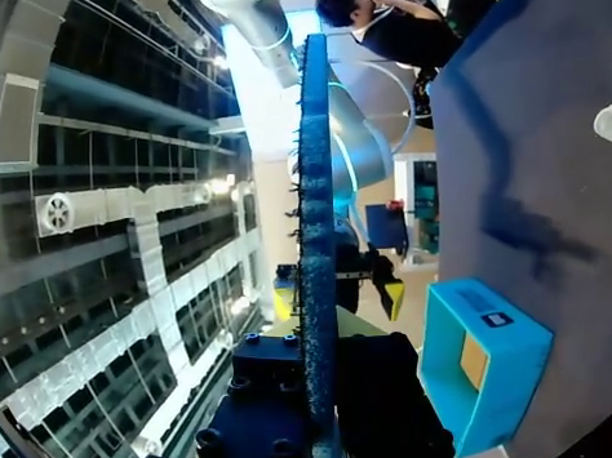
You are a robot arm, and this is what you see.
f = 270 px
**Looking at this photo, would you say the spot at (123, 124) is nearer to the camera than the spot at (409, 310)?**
No

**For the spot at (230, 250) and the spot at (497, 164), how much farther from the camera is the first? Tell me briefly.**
Approximately 21.8 ft.

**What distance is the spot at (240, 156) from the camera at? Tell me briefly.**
Roughly 25.4 ft from the viewpoint.

